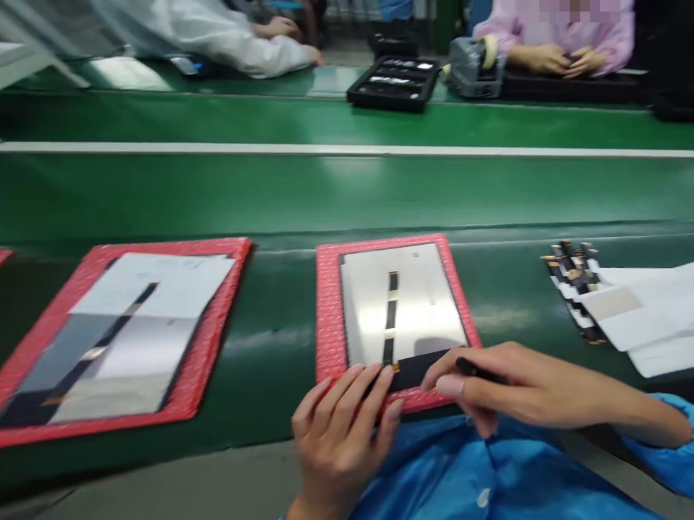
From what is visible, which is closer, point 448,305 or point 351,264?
point 448,305

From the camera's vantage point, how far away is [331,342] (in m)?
0.31

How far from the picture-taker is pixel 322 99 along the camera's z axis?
0.74m

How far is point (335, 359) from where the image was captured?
30.1cm

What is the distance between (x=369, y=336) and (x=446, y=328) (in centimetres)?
9.7

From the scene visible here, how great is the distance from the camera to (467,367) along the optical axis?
16.3 cm

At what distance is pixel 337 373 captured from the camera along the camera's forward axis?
0.29m

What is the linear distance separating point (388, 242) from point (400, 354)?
20.5cm

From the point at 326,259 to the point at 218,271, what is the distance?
0.15 metres

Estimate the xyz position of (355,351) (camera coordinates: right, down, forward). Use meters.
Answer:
(0.011, 0.147, 0.296)

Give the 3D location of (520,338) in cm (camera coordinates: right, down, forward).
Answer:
(22.1, 14.4, 24.3)

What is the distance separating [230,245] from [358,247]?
0.19m

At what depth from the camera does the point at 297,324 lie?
0.36 metres

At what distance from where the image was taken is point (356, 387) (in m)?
0.25

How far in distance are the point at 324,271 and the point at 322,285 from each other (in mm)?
27

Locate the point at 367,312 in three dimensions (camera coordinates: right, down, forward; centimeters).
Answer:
(2.6, 9.0, 31.0)

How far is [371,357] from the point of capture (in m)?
0.28

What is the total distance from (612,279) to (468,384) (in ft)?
1.09

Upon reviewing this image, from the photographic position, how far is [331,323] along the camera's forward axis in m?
0.33

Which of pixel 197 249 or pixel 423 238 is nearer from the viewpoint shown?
pixel 423 238

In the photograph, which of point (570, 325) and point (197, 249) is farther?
point (197, 249)
